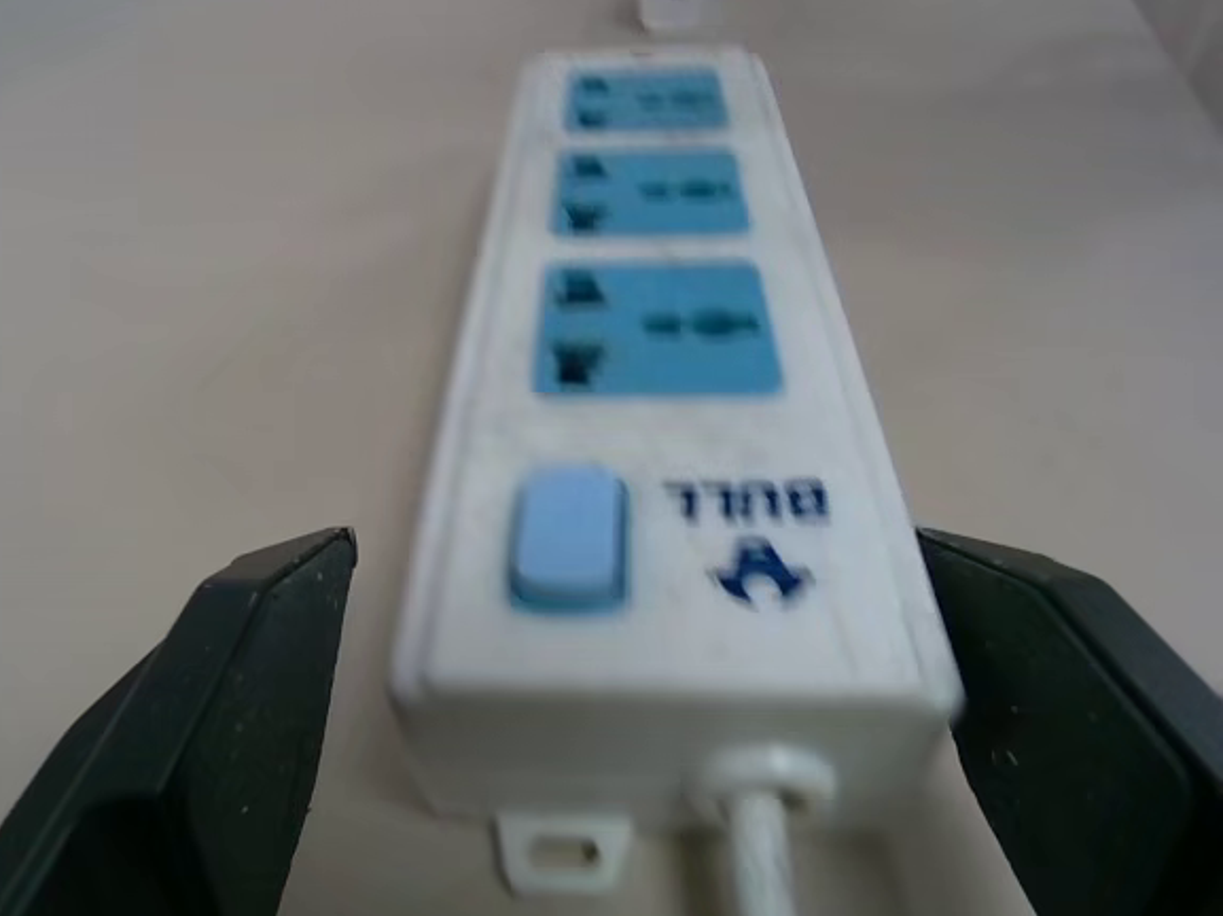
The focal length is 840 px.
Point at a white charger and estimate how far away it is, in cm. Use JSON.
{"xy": [668, 626], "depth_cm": 8.4}
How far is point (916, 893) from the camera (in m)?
0.095
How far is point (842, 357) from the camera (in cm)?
11.1
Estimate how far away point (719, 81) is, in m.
0.175
